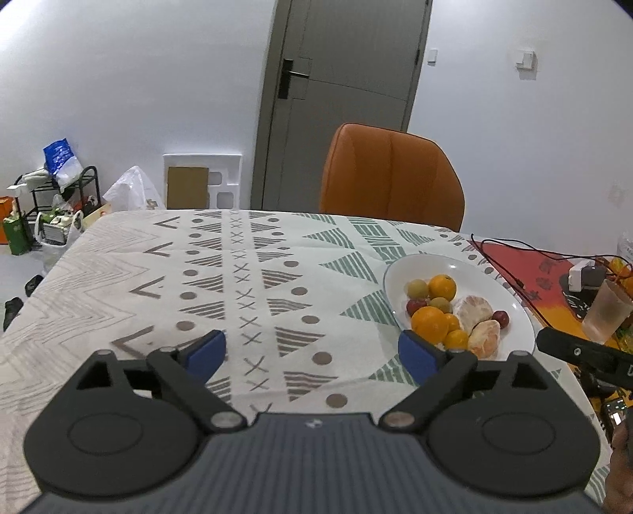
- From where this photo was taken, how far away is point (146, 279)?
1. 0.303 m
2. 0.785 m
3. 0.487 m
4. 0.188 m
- 1. 0.303 m
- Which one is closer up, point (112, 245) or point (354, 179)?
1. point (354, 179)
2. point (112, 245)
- 2. point (112, 245)
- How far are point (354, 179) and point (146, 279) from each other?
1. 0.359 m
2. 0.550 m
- 2. 0.550 m
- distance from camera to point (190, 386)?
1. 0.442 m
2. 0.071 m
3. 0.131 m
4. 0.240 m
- 2. 0.071 m
